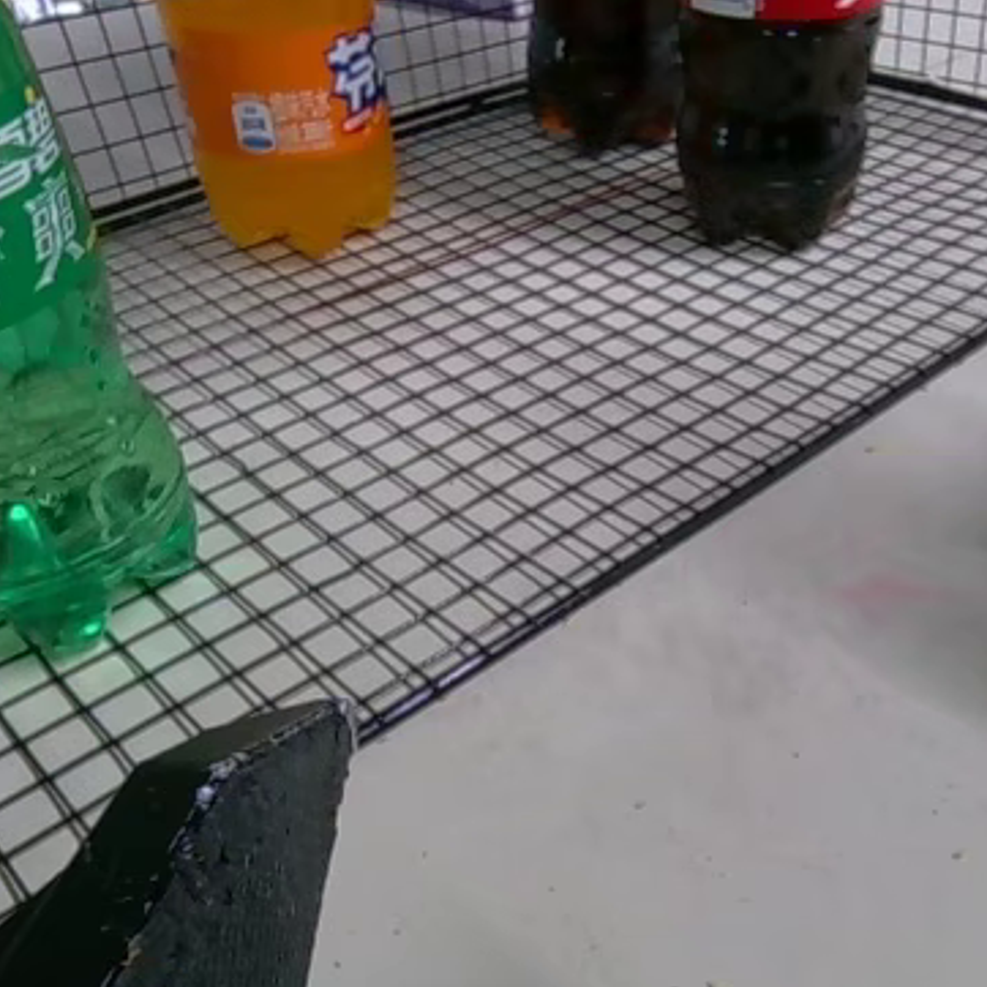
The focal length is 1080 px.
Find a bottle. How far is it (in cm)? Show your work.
Position in the image: (276, 72)
Edges: (195, 133), (387, 106)
Size in the image = sqrt((387 - 195)^2 + (133 - 106)^2) = 194 px
Actual size ≈ 5.7 cm
Distance from the camera = focal length * actual size / size in the image = 1080 * 5.7 / 194 = 31.7 cm
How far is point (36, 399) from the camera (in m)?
0.189
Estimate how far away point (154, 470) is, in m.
0.219
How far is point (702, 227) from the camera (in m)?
0.345
